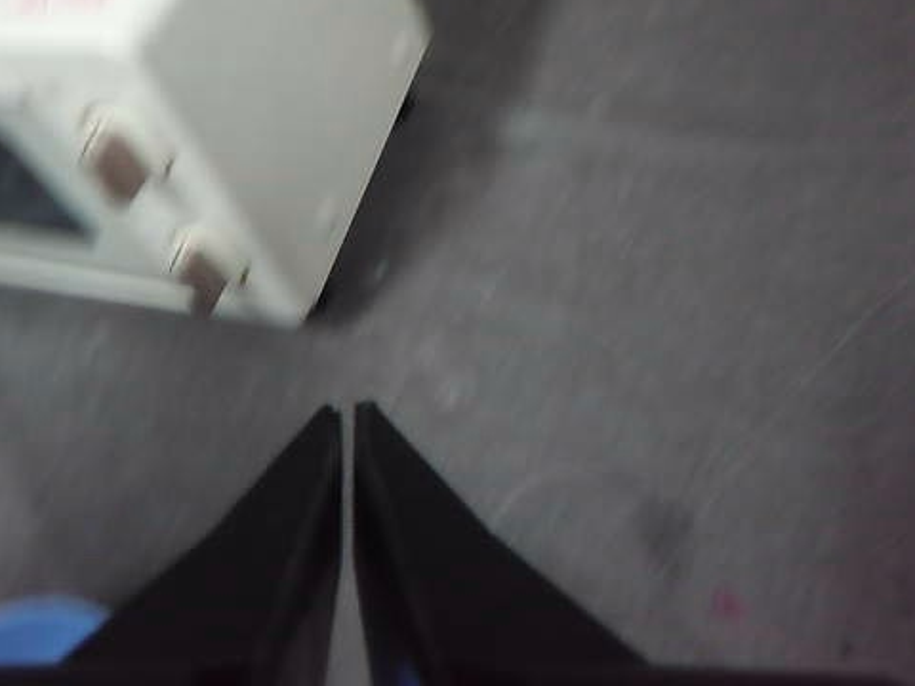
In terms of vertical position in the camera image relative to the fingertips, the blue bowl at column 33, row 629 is further down.
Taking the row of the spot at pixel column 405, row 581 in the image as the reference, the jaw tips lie above it.
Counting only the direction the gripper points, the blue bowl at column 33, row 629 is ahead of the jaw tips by 14.7 centimetres.
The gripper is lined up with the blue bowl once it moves 11.8 centimetres to the left and 19.0 centimetres down.
